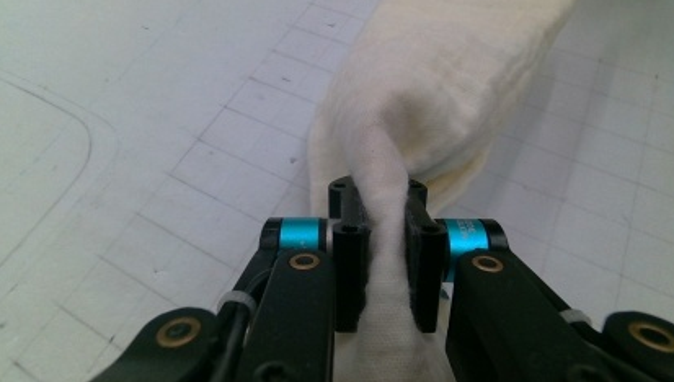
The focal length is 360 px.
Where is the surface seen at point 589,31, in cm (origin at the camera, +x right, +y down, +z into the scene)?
(12.4, -7.8, 17.1)

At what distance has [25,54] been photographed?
7.19 inches

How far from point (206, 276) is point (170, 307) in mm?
15

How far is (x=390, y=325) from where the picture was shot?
0.262ft

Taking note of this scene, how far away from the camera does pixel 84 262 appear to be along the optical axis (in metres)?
0.130

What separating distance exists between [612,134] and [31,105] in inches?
10.21

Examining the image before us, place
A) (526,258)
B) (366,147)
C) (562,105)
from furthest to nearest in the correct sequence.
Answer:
(562,105), (526,258), (366,147)

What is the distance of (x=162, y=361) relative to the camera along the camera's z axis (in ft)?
0.164

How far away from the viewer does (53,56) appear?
18.1 centimetres

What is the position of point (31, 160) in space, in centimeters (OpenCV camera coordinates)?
(-13.1, -1.3, 15.2)

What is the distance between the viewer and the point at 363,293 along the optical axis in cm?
8.2

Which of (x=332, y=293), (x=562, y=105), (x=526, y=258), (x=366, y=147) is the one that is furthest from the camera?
(x=562, y=105)

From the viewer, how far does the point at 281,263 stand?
0.231 feet

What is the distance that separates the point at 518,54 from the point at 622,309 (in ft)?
0.296

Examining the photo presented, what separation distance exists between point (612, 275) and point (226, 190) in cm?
14.3

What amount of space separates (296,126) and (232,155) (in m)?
0.030

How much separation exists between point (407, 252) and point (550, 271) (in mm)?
67

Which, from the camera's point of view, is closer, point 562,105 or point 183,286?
point 183,286

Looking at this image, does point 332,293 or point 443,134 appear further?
point 443,134

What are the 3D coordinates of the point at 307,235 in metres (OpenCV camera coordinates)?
(-0.007, 0.011, 0.084)

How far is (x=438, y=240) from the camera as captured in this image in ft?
0.250

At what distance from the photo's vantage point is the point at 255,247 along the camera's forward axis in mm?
130
